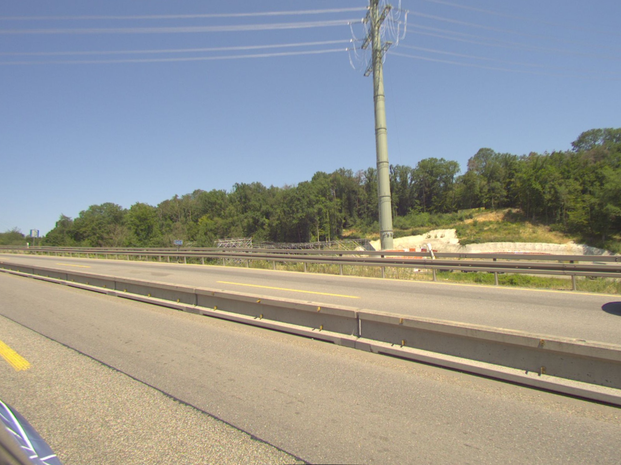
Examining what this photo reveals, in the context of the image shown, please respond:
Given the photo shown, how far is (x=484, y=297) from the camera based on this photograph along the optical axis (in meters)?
8.99

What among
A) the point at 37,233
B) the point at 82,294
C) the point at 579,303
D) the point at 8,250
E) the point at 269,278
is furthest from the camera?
the point at 8,250

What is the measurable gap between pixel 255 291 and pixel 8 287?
870 centimetres

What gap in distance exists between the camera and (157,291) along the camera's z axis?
891cm

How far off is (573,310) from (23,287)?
613 inches

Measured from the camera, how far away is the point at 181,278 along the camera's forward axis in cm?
1483

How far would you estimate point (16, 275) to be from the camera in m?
17.6

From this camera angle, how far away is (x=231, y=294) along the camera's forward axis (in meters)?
10.5

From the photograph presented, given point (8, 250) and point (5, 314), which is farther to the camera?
point (8, 250)

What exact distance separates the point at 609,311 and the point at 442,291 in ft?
12.2

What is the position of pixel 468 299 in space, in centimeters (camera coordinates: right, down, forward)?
(365, 151, 883)

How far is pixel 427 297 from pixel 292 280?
5.57 metres

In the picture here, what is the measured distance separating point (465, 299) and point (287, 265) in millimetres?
12596

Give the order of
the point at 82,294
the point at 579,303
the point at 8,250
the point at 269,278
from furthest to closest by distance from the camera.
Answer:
the point at 8,250
the point at 269,278
the point at 82,294
the point at 579,303

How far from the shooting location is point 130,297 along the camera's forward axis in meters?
9.63

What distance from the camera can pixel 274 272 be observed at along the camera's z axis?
1683 centimetres

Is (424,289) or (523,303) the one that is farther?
(424,289)

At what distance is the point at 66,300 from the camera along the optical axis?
1002 cm

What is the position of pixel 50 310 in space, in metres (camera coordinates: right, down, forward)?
(-5.57, 1.64, 8.52)

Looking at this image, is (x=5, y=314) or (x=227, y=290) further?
(x=227, y=290)

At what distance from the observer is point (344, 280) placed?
43.7 feet

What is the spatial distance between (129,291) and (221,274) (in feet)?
20.2

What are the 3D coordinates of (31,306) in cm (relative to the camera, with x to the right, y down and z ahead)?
(-645, 167, 922)
